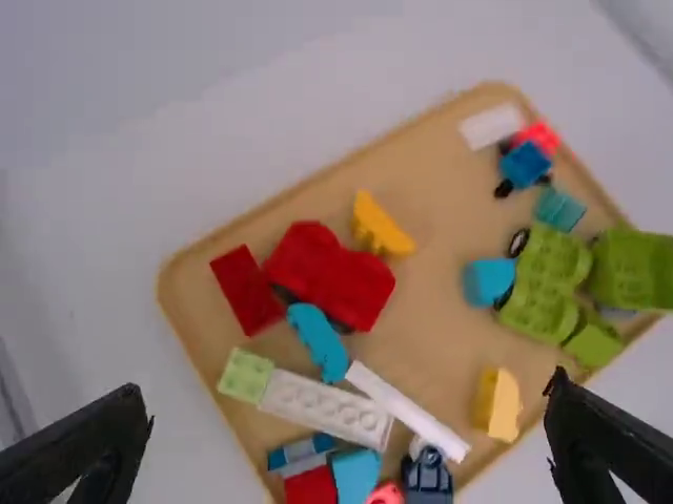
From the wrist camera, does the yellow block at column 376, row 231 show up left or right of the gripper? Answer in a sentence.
In the photo, the yellow block at column 376, row 231 is found to the right of the gripper.

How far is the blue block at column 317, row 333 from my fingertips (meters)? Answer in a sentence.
The Euclidean distance from the gripper fingertips to the blue block at column 317, row 333 is 0.200m.

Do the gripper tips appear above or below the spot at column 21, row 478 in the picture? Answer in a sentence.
In the picture, the gripper tips are above the spot at column 21, row 478.

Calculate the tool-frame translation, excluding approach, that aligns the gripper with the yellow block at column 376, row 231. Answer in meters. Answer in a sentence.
To line the gripper up with the yellow block at column 376, row 231 in its own frame, it should move 0.024m right and 0.051m down.

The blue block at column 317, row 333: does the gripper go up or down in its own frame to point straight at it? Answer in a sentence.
To aim directly at the blue block at column 317, row 333, the end effector must shift, in its own frame, down.

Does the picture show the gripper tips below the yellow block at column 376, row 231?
Yes.

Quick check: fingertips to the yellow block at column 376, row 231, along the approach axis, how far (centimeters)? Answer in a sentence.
The gripper's remaining advance to be level with the yellow block at column 376, row 231 is 22.6cm.

